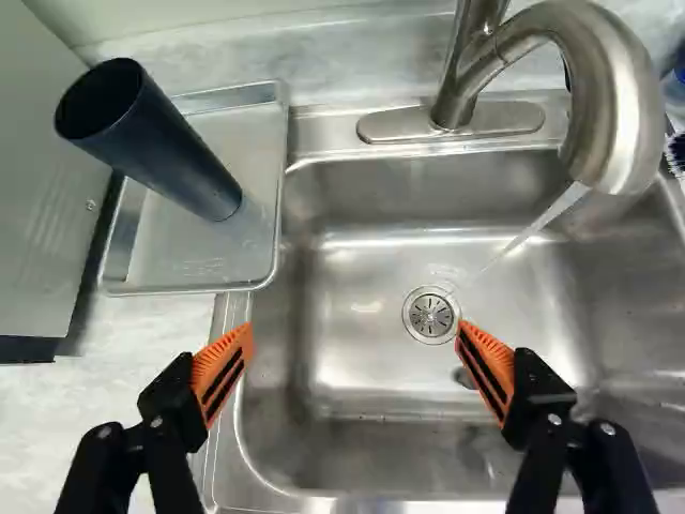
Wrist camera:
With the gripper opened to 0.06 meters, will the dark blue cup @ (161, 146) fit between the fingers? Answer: no
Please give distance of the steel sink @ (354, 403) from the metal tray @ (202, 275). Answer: Somewhere around 0.323 meters.
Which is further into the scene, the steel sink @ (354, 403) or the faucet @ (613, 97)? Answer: the steel sink
